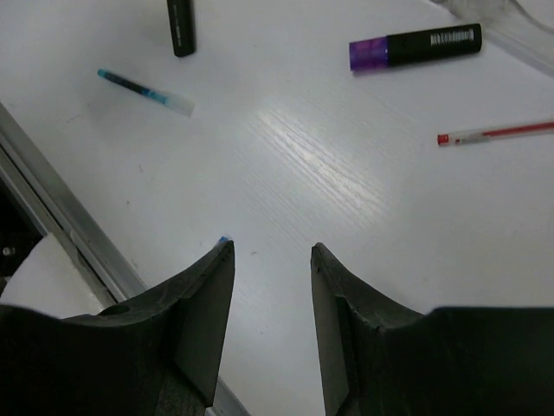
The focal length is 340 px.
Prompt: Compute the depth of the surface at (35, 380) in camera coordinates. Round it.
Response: Approximately 4 cm

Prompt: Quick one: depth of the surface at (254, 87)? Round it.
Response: Approximately 34 cm

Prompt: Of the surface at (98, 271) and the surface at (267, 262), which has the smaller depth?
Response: The surface at (267, 262)

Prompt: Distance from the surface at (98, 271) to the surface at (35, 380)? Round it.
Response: Approximately 39 cm

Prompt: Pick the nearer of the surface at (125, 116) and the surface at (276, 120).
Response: The surface at (276, 120)

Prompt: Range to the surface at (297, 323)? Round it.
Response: Approximately 30 cm

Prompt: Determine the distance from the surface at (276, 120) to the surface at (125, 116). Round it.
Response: Approximately 19 cm

